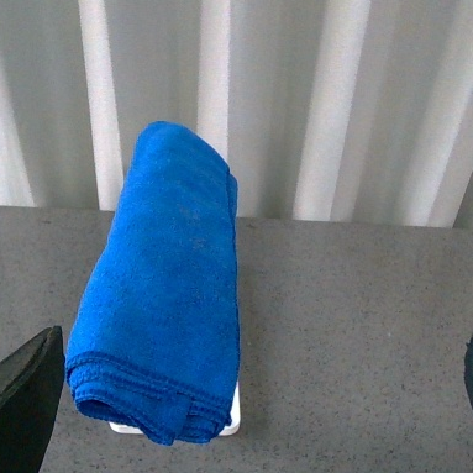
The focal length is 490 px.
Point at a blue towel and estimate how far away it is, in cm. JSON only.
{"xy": [151, 359], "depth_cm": 27.5}
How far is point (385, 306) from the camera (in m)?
0.557
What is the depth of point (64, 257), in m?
0.612
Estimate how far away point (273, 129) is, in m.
0.669
